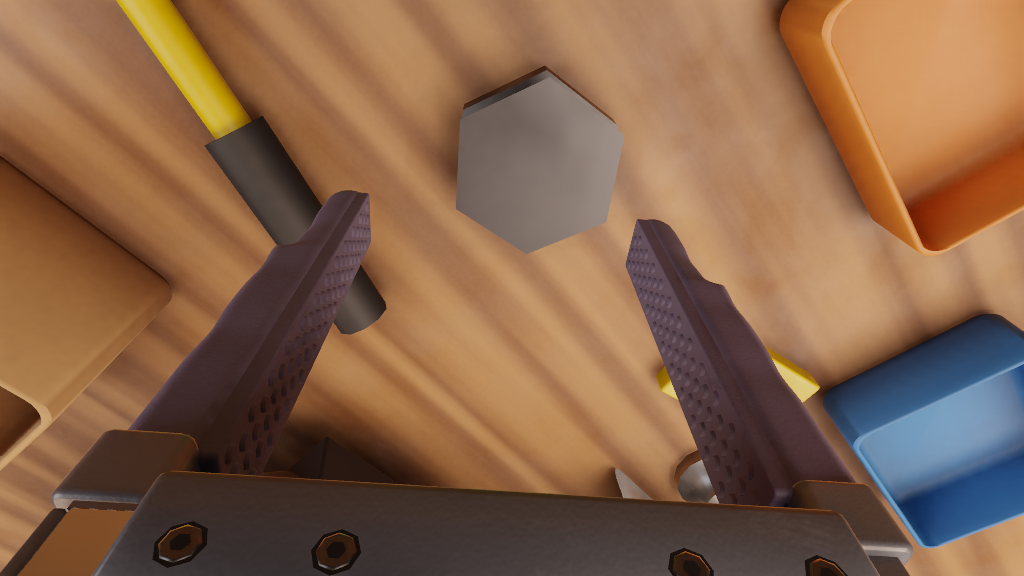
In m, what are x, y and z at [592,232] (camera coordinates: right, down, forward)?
(0.039, -0.027, 0.260)

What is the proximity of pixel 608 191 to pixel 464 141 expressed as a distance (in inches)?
2.44

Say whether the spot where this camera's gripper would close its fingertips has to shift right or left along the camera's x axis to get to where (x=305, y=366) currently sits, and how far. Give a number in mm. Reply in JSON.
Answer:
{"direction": "left", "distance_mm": 40}

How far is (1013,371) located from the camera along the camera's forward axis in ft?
1.00

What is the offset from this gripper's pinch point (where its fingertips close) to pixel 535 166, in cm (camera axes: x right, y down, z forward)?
(1.2, -3.1, 4.8)

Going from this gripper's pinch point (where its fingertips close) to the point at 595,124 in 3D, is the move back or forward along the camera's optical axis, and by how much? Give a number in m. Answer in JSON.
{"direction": "forward", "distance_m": 0.040}

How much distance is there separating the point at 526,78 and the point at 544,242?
6.7 cm

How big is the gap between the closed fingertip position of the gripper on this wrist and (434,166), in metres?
0.09

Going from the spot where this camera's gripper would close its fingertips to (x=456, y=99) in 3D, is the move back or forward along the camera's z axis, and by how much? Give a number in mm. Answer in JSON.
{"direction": "forward", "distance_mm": 59}

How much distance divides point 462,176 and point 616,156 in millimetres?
62

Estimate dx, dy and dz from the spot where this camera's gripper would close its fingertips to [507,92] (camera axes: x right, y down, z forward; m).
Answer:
(0.001, -0.060, 0.047)

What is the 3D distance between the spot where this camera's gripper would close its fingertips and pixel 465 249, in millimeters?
98

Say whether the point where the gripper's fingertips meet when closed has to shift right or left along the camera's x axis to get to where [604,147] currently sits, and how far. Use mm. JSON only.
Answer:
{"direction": "right", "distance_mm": 39}

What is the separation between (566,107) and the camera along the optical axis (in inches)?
8.01

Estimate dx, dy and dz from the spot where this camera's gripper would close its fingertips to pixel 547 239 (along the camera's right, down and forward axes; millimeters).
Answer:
(18, -3, 65)

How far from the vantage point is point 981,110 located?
0.23m

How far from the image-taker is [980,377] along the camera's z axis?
10.40 inches

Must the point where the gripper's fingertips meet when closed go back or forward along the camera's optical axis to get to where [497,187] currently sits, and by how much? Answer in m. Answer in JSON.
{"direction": "forward", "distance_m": 0.052}

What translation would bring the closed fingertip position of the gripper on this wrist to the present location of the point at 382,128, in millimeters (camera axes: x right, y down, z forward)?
(-53, -51, 65)

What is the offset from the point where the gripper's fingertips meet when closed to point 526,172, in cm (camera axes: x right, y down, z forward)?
(0.9, -2.9, 4.9)
